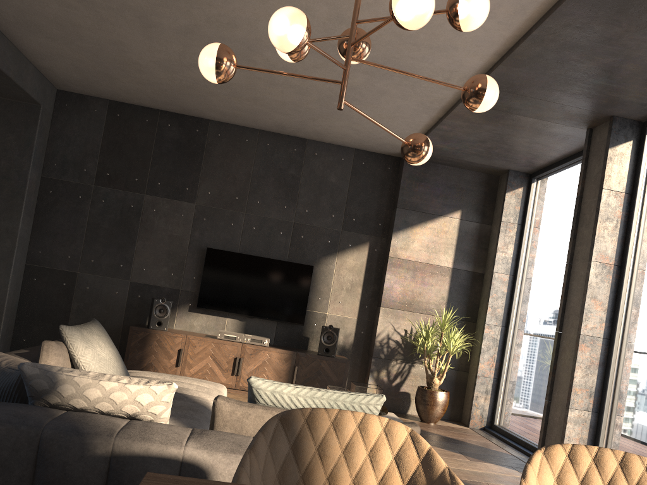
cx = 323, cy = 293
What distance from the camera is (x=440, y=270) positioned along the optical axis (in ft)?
21.9

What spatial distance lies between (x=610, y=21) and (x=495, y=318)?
3662mm

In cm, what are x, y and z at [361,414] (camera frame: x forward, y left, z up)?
(134, -9, -29)

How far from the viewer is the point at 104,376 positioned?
1918 mm

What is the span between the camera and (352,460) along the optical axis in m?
1.31

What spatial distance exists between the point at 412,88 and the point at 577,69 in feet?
4.43

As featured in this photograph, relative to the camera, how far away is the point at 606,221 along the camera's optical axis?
4.52 meters

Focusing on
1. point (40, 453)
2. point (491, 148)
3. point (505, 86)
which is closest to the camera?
point (40, 453)

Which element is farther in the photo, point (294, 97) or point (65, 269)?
point (65, 269)

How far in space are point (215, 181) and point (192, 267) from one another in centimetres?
105

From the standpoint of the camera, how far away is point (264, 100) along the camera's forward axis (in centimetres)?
565

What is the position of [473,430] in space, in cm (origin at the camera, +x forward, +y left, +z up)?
(624, -168, -153)

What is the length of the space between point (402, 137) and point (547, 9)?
2784 millimetres

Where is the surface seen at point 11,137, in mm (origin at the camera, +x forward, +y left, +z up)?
(6049, 3387, 1695)

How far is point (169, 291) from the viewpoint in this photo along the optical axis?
6.51 meters

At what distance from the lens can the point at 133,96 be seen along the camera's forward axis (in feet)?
20.4

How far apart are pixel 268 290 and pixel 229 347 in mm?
869

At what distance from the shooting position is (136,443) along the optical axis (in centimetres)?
172

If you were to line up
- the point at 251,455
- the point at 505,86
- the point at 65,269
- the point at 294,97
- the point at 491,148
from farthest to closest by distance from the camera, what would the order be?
the point at 65,269 → the point at 491,148 → the point at 294,97 → the point at 505,86 → the point at 251,455

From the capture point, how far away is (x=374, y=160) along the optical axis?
22.3ft

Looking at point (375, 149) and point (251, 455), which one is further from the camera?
point (375, 149)

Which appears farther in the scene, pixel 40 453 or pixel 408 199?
pixel 408 199

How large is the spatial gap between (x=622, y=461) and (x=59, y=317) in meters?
6.24
